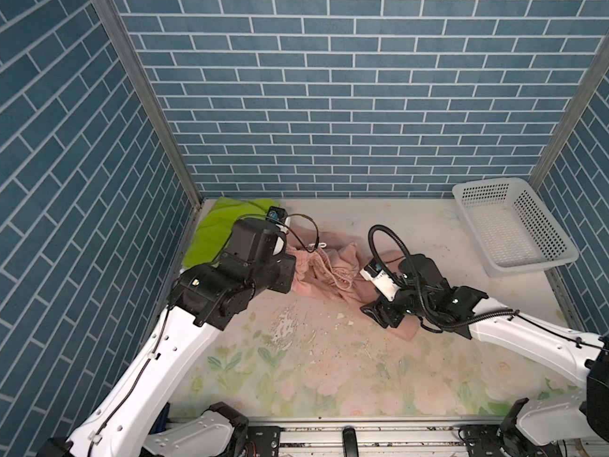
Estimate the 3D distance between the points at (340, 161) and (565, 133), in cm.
70.6
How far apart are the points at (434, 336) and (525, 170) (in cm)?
67.4
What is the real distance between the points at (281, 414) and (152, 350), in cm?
48.3
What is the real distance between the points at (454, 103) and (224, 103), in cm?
67.0
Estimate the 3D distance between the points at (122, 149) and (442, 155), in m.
0.929
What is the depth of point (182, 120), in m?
1.050
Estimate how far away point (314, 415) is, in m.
0.798
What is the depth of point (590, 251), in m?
0.953
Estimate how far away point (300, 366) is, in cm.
86.7
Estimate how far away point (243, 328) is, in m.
0.937
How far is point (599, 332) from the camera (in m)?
0.921
